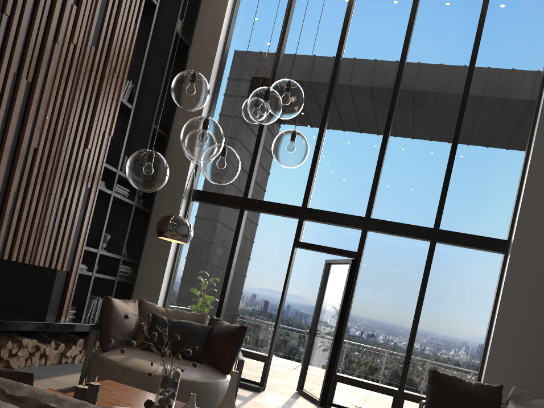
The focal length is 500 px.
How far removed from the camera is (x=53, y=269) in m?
5.27

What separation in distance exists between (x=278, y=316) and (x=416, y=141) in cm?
288

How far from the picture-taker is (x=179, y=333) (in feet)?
16.0

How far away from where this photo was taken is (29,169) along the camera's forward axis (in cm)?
480

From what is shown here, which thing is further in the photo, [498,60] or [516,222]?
[498,60]

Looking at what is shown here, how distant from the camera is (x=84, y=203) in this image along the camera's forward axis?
558 centimetres

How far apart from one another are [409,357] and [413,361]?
13cm

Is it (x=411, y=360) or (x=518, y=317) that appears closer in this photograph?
(x=518, y=317)

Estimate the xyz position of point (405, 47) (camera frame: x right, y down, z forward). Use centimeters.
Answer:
(173, -200, 694)

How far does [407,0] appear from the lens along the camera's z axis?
7.22 meters

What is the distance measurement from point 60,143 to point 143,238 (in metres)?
2.24

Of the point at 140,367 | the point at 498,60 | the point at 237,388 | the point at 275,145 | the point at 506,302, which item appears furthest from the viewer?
the point at 498,60

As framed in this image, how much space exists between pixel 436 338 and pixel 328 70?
3898 millimetres

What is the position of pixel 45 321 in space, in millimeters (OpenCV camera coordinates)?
(-2342, 1200, 4998)

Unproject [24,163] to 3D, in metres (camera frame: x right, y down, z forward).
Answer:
(-2.30, -0.37, 4.73)

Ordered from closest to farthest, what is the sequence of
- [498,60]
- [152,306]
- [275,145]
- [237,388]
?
[275,145] → [237,388] → [152,306] → [498,60]

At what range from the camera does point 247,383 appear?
6256mm

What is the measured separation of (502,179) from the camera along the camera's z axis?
628 centimetres

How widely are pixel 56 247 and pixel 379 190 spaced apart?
13.1ft

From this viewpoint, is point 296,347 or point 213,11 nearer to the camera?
point 213,11

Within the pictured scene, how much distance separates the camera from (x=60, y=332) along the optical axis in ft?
19.4

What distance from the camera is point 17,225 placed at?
15.5ft

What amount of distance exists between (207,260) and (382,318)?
2561 mm
